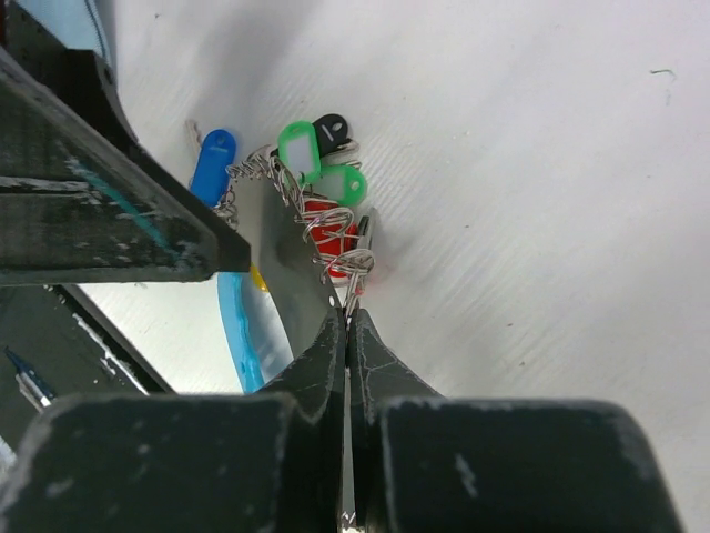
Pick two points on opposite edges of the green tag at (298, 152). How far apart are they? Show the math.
Real span: about 2.2 cm
Edge pixels: (278, 155), (317, 151)
Apparent span = sqrt((317 - 278)^2 + (155 - 151)^2) = 39 px
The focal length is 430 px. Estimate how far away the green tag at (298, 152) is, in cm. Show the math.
Distance = focal length * real span / apparent span = 430 * 2.2 / 39 = 24.3 cm
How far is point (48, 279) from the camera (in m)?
0.103
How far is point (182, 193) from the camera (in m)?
0.192
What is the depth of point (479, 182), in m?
0.220
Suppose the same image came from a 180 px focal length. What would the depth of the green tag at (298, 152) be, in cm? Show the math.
Distance = focal length * real span / apparent span = 180 * 2.2 / 39 = 10.2 cm
